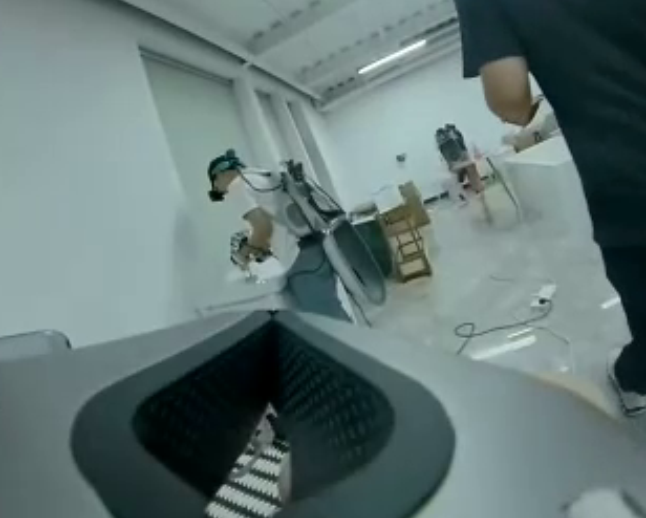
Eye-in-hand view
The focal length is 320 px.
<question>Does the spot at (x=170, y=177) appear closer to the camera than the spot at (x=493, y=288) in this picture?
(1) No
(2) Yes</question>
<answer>2</answer>
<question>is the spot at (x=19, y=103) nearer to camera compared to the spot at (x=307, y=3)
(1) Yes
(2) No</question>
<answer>1</answer>
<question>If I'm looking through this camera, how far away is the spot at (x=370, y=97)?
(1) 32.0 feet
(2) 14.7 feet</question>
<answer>2</answer>
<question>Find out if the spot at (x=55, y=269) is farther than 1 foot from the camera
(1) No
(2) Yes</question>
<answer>2</answer>
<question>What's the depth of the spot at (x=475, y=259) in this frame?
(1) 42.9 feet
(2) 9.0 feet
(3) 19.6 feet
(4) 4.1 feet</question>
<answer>2</answer>
